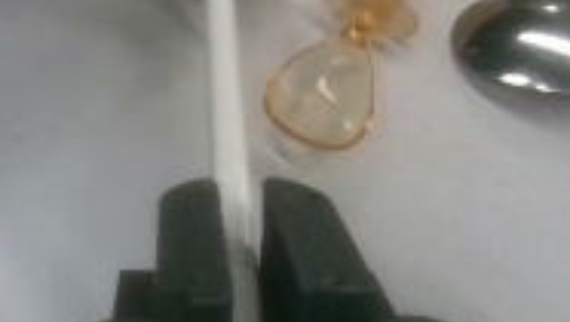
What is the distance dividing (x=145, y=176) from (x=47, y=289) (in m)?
0.037

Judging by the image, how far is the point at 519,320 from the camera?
0.531 feet

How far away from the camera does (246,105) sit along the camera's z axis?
18.0 cm

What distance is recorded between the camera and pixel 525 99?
7.49 inches

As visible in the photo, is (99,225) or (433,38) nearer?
(99,225)

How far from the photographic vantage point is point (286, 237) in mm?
88

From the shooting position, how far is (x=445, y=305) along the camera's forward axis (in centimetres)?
16.1

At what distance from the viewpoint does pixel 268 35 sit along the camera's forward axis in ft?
0.627

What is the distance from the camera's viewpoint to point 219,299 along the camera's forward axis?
7.4cm

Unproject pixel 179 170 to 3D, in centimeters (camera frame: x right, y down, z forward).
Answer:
(-2.7, 0.2, 16.9)

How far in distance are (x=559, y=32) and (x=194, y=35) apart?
9.8 centimetres

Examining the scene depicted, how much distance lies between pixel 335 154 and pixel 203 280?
0.102 meters

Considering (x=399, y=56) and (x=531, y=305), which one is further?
(x=399, y=56)

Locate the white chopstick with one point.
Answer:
[225, 50]

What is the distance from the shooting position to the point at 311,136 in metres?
0.171

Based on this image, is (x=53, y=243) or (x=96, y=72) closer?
(x=53, y=243)

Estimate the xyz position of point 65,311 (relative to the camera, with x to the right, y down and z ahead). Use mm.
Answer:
(-51, 35, 149)
